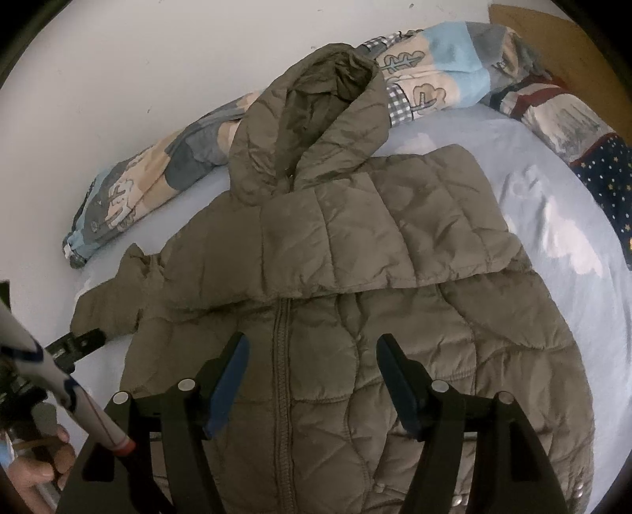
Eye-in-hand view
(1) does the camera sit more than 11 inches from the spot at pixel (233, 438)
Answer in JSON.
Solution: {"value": false}
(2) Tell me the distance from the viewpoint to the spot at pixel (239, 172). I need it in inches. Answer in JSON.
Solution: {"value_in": 13.6}
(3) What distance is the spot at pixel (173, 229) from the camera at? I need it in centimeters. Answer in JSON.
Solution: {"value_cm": 47.4}
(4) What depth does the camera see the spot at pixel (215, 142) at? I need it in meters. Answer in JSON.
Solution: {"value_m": 0.475}
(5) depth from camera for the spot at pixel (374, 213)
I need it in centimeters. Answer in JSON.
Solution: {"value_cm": 24.5}
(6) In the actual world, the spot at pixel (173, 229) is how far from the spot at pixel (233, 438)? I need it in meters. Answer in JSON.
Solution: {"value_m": 0.459}
